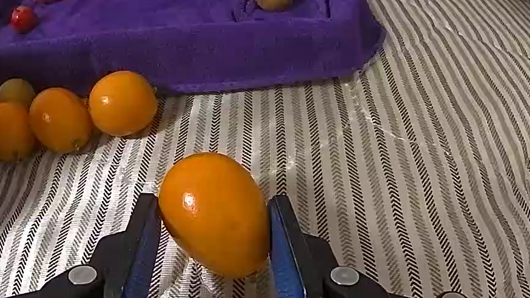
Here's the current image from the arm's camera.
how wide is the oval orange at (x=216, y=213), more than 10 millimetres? Yes
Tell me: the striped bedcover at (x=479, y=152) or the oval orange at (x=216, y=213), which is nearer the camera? Weighing the striped bedcover at (x=479, y=152) against the oval orange at (x=216, y=213) for camera distance, the nearer is the oval orange.
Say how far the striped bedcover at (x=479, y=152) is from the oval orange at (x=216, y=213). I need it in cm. Measured point to point, the striped bedcover at (x=479, y=152) and the oval orange at (x=216, y=213) are 13 centimetres apart.
